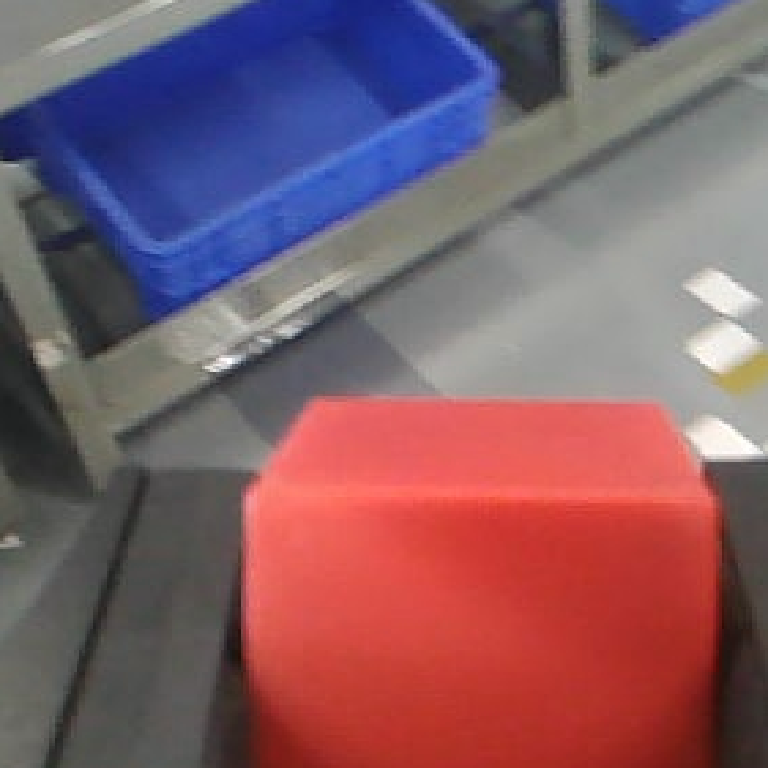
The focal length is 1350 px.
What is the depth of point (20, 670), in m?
0.088
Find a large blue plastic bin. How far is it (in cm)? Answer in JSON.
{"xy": [288, 113], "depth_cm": 151.8}
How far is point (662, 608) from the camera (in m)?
0.095
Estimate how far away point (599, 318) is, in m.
1.511
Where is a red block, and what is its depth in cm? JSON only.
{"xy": [482, 602], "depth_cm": 9.4}
